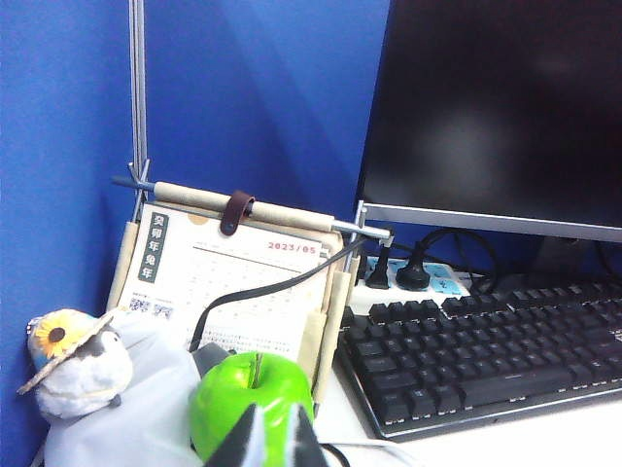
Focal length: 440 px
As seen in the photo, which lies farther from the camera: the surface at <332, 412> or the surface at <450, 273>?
That's the surface at <450, 273>.

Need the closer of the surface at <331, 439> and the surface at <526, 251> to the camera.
The nearer one is the surface at <331, 439>.

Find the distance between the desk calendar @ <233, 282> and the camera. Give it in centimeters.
Looks like 36.5 cm.

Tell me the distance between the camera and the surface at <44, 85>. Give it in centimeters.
The camera is 28.4 cm from the surface at <44, 85>.

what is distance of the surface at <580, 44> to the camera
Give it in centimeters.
Somewhere near 37.2 cm.

